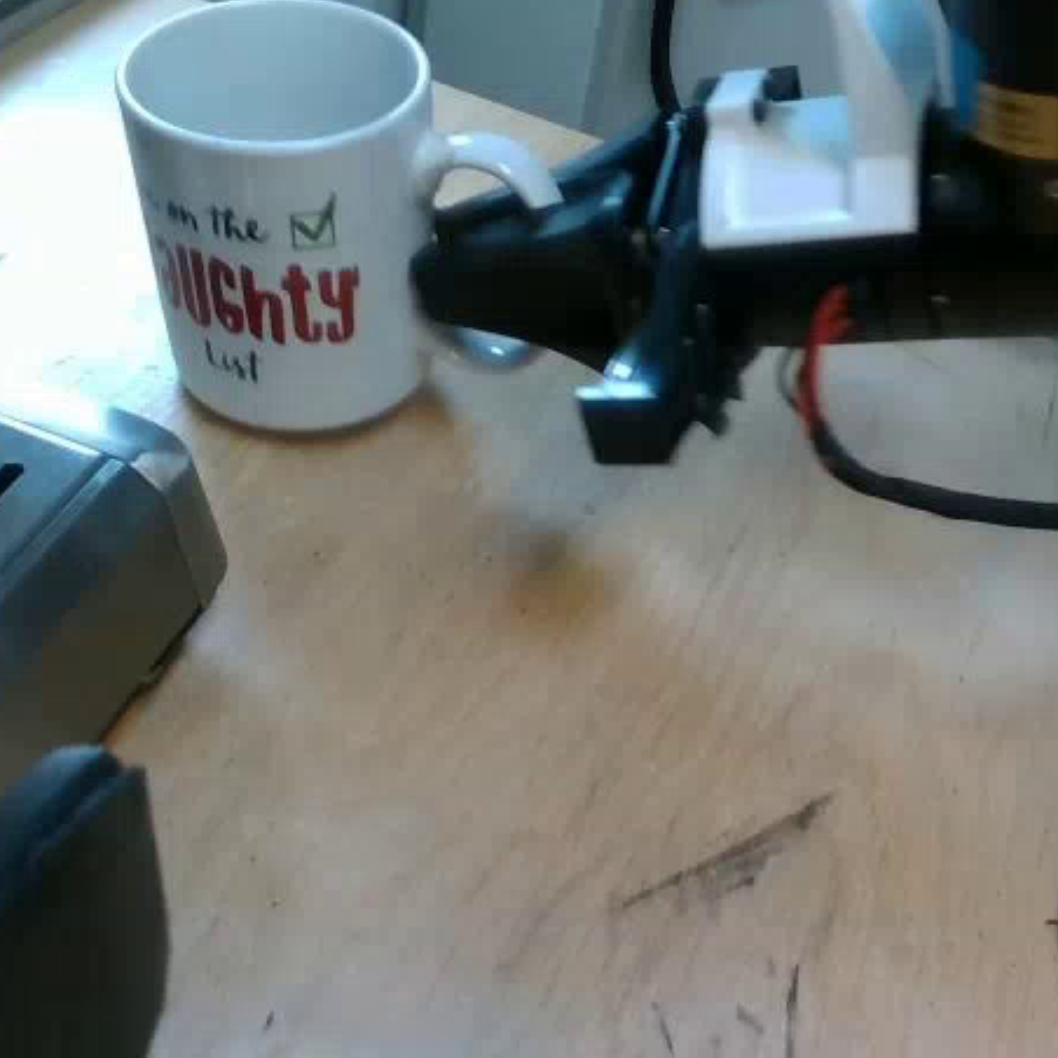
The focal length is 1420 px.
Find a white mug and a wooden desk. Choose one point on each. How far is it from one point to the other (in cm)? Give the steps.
White mug: at (275, 218), depth ≈ 36.0 cm
Wooden desk: at (591, 684), depth ≈ 37.8 cm
Difference in the image plane ≈ 14.4 cm
Depth difference = 37.8 - 36.0 = 1.8 cm
Total distance = √(difference in the image plane² + depth difference²) = √(14.4² + 1.8²) = 14.5 cm
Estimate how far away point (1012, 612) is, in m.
0.428
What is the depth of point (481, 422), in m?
0.448
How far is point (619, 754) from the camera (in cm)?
36.3
